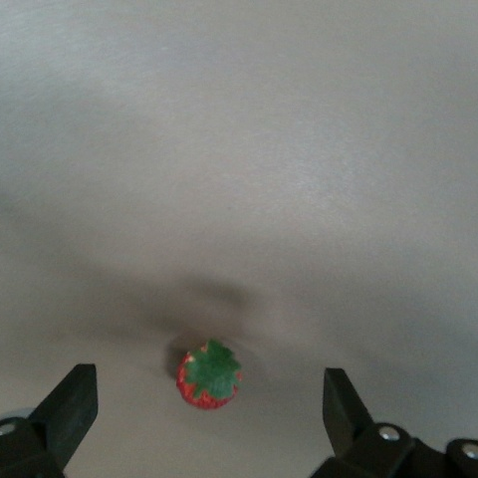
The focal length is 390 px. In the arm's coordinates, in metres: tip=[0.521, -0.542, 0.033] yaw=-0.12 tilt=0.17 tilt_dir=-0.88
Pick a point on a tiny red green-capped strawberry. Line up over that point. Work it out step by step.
Tiny red green-capped strawberry: pixel (209, 374)
Spot straight below the gripper: (209, 371)
Error right in the picture ≈ 0.000 m
Error up in the picture ≈ -0.002 m
Picture right, in the arm's axes = (cos(yaw), sin(yaw)) = (cos(-0.12), sin(-0.12)) = (0.993, -0.120)
Picture up, in the arm's axes = (-sin(yaw), cos(yaw)) = (0.120, 0.993)
Move = error right × picture right + error up × picture up = 0.000 × (0.993, -0.120) + (-0.002) × (0.120, 0.993) = (0.000, -0.002) m
Target = tip + move = (0.521, -0.542) + (0.000, -0.002) = (0.521, -0.544) m
Distance to move = √(0.000² + (-0.002)²) = 0.002 m
Already lined up (within 0.02 m)? 0.002 < 0.02, so yes
